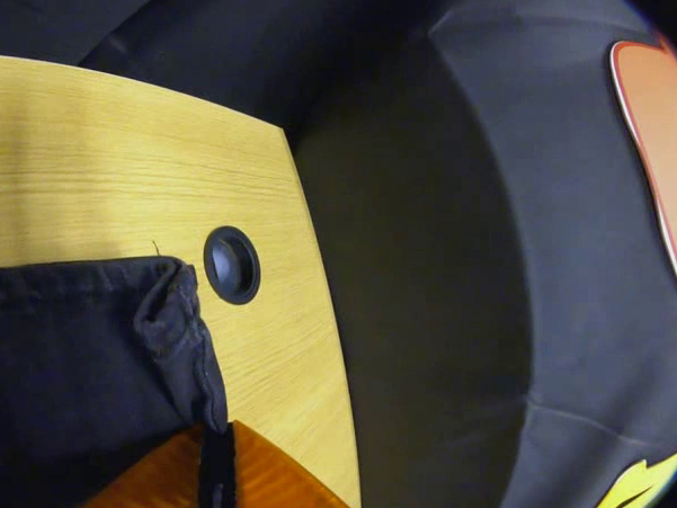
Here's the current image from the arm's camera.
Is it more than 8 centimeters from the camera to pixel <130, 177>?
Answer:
Yes.
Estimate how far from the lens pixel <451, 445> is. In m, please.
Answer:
0.283 meters.
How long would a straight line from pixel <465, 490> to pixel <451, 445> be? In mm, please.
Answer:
67 millimeters.
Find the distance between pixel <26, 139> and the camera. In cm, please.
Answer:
11.2 centimeters.
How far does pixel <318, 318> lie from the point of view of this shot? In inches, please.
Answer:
12.4 inches.
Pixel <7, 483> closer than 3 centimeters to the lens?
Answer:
No.
